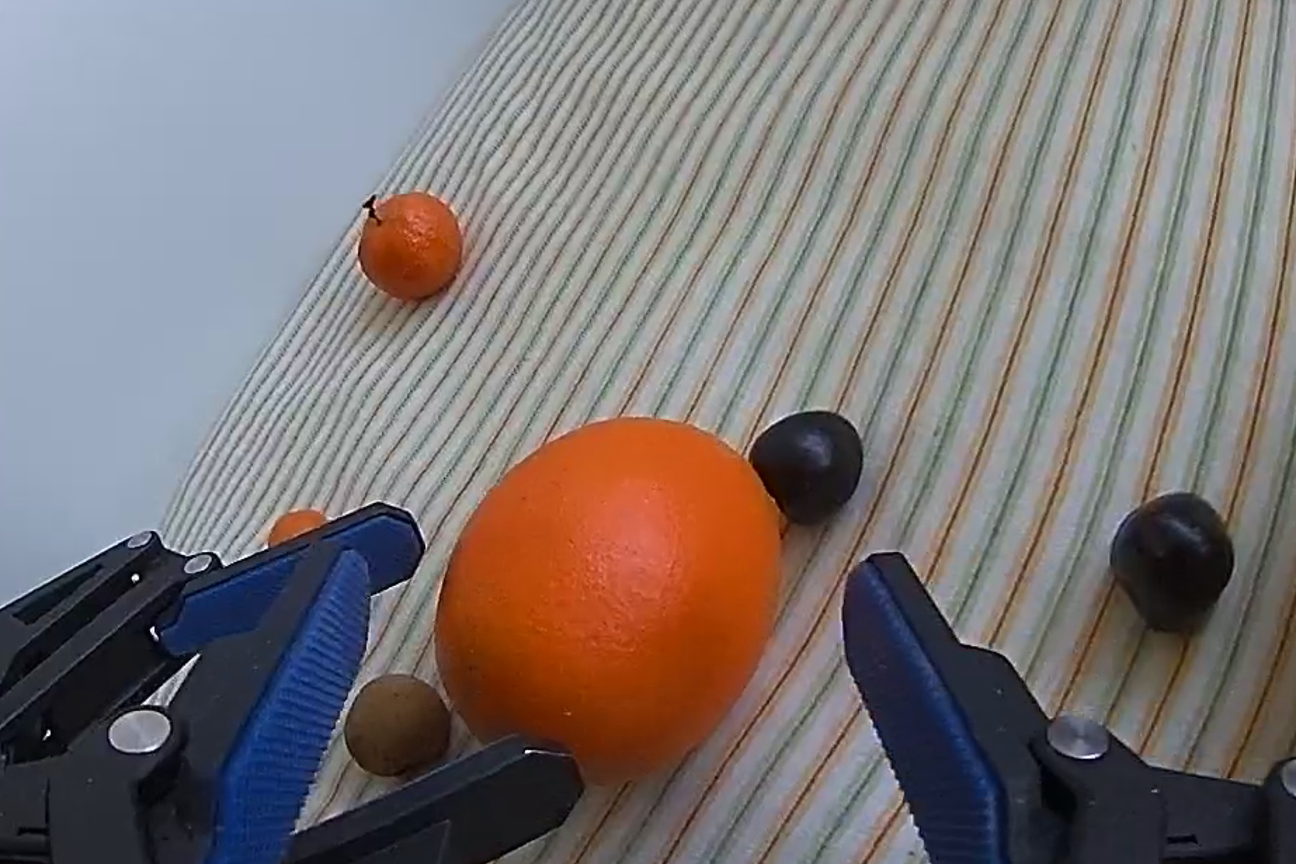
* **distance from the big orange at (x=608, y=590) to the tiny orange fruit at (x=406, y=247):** 176mm
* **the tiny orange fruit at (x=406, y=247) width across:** 36mm
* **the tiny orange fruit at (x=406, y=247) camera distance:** 285mm
